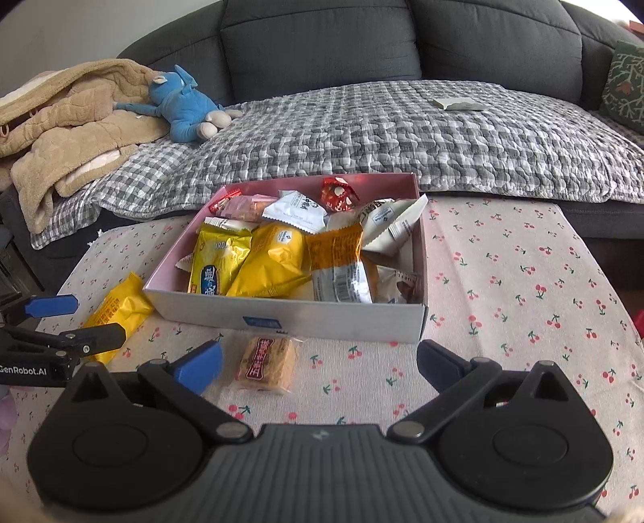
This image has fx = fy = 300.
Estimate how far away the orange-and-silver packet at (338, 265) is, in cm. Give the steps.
Physical size: about 4.3 cm
Edge pixels: (310, 270), (363, 262)
Size in pixels = sqrt((363 - 310)^2 + (270 - 262)^2) = 54 px
Depth = focal length * physical size / size in pixels = 300 * 4.3 / 54 = 23.9 cm
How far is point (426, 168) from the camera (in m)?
0.345
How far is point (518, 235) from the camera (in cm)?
28.5
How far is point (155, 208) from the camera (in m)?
0.447
